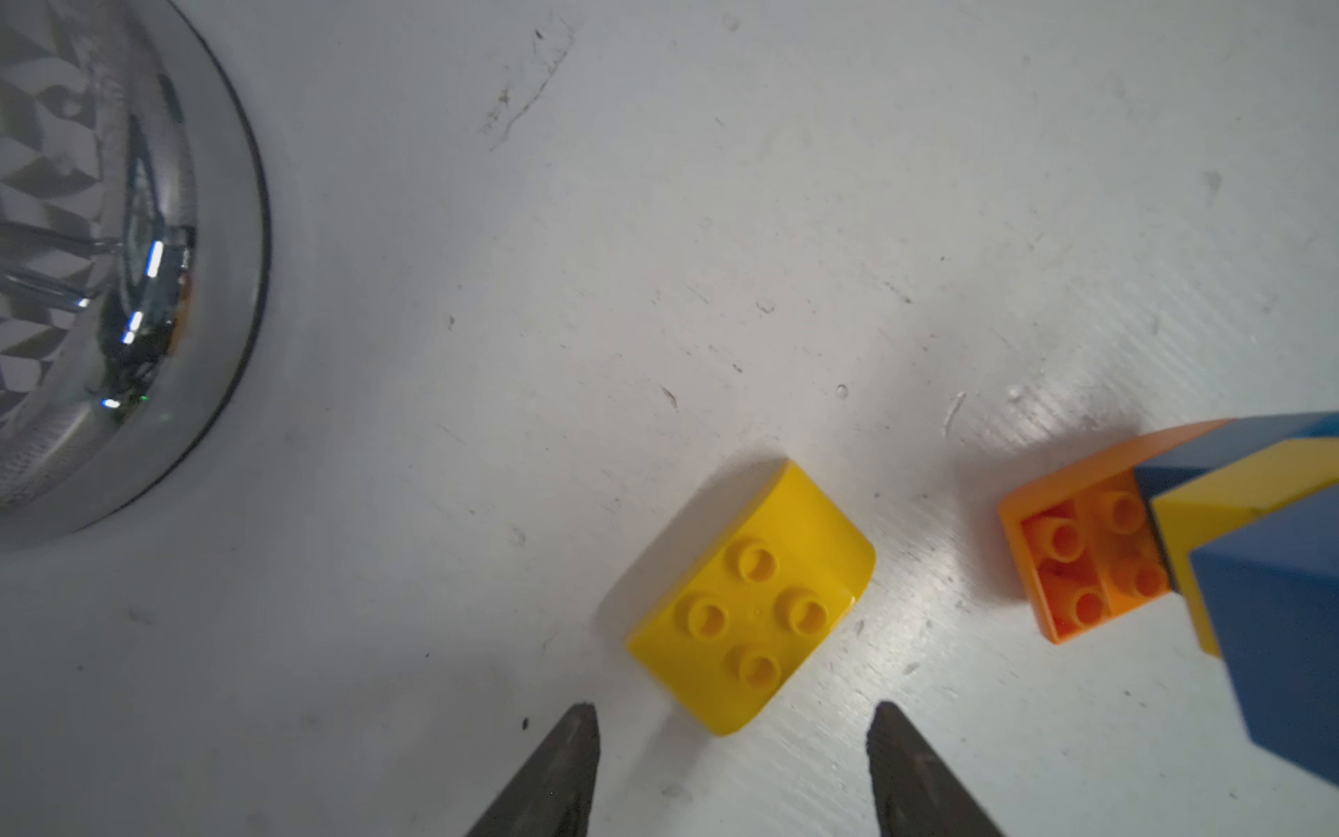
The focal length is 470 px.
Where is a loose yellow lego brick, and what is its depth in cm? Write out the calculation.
Pixel: (754, 602)
Edge pixels: (673, 695), (841, 512)
Size in pixels = √((841 − 673)² + (695 − 512)²) = 248 px
Actual size ≈ 5.6 cm
Distance = focal length × actual size / size in pixels = 470 × 5.6 / 248 = 10.6 cm
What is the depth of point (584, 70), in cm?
12.1
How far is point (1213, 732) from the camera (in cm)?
13.6
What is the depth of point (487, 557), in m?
0.123
